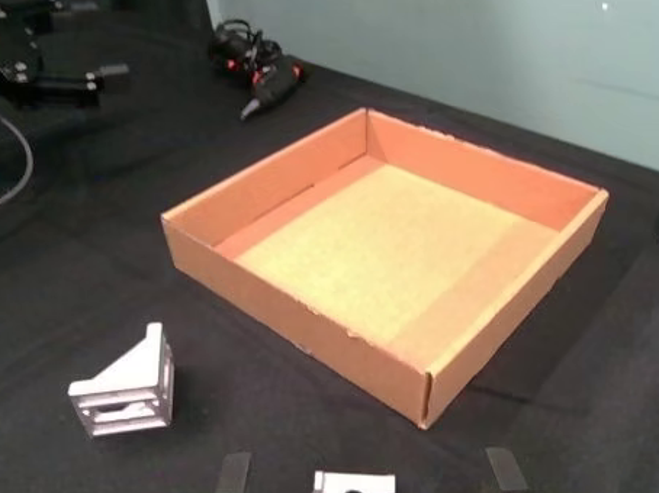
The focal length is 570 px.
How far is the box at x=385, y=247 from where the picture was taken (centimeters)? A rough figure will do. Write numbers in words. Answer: Thirty-nine centimetres.
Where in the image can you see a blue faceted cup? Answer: No blue faceted cup in view.
